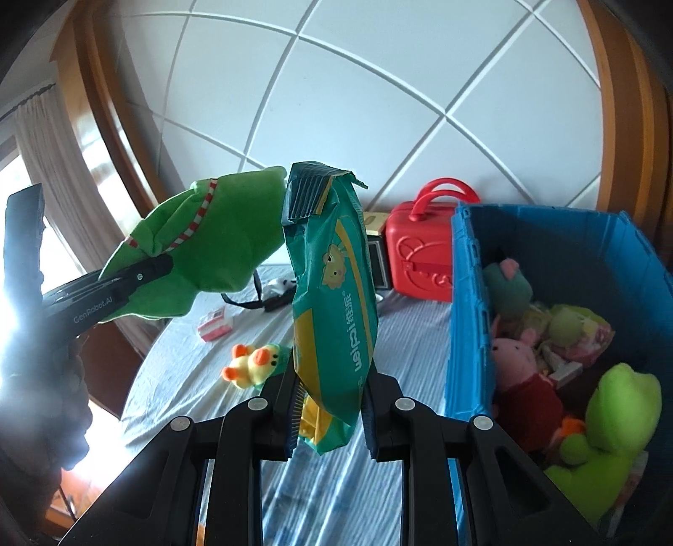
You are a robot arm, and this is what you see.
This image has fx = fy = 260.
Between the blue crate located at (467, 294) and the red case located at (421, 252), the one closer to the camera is the blue crate.
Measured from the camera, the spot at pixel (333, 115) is 567 mm away.
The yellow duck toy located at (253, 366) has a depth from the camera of 556 mm.
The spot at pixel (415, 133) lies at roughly 539 mm from the camera.
